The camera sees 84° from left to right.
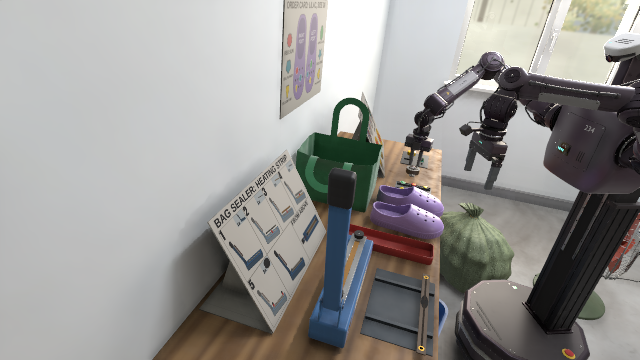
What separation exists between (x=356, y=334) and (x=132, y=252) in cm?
51.6

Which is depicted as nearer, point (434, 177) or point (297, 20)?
point (297, 20)

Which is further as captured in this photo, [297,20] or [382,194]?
[382,194]

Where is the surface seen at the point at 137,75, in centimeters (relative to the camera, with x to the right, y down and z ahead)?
(-27.5, -15.8, 53.7)

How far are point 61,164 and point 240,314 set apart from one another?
538 millimetres

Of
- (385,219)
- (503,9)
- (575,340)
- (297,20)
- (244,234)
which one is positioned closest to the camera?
(244,234)

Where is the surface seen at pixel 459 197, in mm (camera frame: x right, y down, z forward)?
(1234, 155, 3152)

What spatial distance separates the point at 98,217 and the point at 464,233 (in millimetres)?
1954

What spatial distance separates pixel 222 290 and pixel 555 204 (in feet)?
10.423

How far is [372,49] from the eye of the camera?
2.521 meters

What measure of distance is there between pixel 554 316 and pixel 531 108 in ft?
2.928

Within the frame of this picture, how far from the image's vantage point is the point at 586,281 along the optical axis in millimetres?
1442

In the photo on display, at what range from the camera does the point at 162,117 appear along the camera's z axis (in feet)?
1.997

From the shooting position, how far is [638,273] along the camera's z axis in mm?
2412

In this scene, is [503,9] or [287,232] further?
[503,9]

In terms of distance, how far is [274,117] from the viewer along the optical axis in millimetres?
1080

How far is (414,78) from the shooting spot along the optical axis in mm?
3023

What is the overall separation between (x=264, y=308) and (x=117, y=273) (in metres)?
0.327

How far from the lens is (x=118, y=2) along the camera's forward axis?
47.9 centimetres

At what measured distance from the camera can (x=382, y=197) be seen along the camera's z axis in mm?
1332

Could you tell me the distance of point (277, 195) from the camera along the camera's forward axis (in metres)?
0.965

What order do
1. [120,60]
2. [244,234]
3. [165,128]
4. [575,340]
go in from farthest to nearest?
[575,340] → [244,234] → [165,128] → [120,60]

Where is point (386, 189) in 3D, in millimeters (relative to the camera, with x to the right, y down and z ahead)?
(258, 37, 1383)
